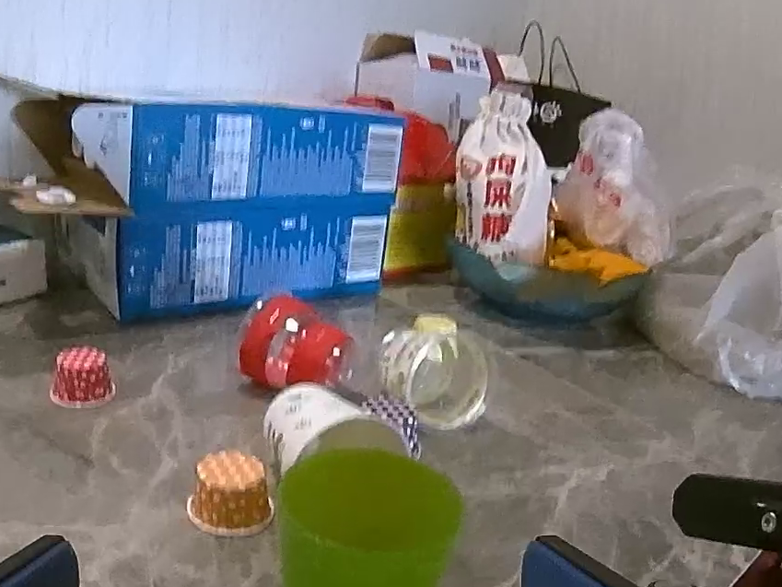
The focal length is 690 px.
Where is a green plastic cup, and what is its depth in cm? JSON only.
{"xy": [366, 561], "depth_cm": 24.0}
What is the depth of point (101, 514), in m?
0.373
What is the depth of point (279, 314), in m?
0.499
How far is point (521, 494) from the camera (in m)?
0.423
